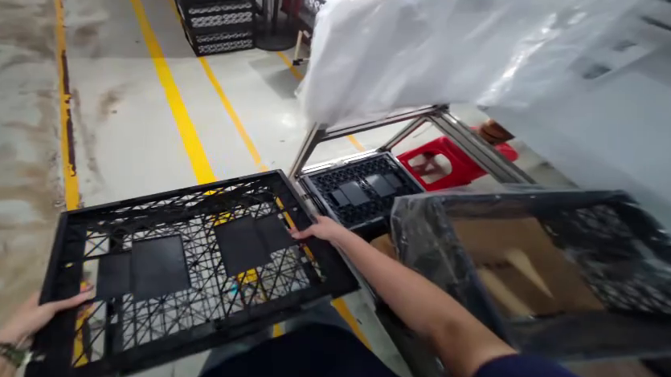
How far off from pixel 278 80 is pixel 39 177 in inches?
70.69

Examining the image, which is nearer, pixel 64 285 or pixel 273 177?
pixel 64 285

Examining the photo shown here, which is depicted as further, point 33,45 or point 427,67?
point 33,45

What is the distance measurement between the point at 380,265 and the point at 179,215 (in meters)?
0.494

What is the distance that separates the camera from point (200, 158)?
4.400ft

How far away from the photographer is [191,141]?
4.526 feet

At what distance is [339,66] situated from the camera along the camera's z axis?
0.484 meters

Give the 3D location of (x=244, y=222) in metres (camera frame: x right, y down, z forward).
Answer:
(-0.224, 0.113, 0.610)

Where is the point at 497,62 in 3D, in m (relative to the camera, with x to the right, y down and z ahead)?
(0.450, -0.479, 0.787)

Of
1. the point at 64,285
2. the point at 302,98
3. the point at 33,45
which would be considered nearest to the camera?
the point at 64,285

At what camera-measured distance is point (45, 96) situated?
1171 millimetres

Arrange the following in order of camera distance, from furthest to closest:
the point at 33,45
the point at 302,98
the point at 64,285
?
the point at 33,45 → the point at 302,98 → the point at 64,285

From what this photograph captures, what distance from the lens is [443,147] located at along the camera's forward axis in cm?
134.8

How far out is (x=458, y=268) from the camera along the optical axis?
0.653 meters

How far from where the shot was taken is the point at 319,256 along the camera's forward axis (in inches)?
22.06

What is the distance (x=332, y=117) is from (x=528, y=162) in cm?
137.9

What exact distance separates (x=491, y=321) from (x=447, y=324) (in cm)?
32.3

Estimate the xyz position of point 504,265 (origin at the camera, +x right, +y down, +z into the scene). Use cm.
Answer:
(49.0, 29.5, 97.9)

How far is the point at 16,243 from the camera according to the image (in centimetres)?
94.3

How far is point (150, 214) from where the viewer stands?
550mm

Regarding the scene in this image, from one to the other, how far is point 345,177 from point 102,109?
170.5cm

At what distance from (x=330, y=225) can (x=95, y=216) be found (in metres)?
0.536
